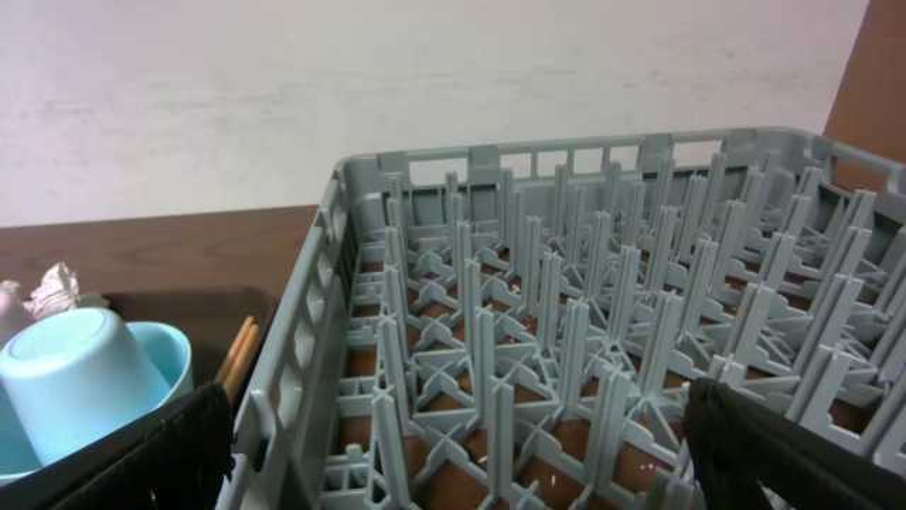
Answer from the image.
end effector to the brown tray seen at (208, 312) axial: 27.9 centimeters
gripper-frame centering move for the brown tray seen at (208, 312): left 21.8 centimeters, then down 14.9 centimeters
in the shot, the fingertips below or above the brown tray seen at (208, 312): below
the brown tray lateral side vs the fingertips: left
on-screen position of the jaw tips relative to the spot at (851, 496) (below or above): above
